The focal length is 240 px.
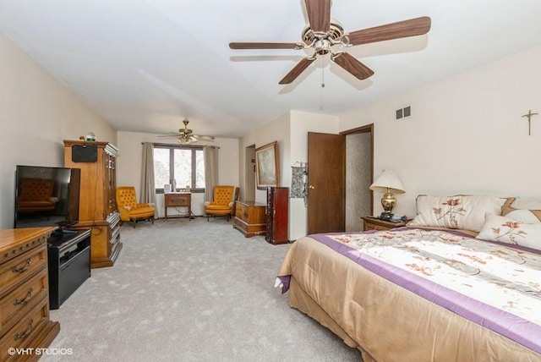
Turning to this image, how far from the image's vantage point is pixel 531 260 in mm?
1516

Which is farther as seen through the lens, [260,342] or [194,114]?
[194,114]

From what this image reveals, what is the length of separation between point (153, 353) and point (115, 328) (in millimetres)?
497

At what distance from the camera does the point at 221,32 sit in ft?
6.75

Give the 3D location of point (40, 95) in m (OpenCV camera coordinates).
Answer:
(-2.60, -0.97, 2.76)

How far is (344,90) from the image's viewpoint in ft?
11.2

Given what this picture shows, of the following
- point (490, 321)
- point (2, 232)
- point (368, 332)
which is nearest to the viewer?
point (490, 321)

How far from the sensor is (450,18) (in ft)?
6.17

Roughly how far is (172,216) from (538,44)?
24.1 feet

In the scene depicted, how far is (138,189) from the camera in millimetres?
6648

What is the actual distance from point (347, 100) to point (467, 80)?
1.47 metres

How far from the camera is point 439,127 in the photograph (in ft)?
9.88

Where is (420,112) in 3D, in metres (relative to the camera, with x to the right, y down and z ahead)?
(1.99, -0.90, 3.24)

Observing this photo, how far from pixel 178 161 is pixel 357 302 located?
264 inches

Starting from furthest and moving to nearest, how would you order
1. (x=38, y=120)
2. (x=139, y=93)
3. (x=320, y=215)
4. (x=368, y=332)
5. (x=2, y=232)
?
(x=320, y=215), (x=139, y=93), (x=38, y=120), (x=2, y=232), (x=368, y=332)

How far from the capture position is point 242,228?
515 centimetres

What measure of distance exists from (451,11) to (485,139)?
1.48 metres

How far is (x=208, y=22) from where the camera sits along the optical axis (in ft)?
6.32

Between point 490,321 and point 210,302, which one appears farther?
point 210,302

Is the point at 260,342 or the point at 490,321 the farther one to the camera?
the point at 260,342

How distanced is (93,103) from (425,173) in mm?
5179

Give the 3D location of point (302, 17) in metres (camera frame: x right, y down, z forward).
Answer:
(0.24, -1.25, 1.87)

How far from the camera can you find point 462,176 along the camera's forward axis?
2787mm
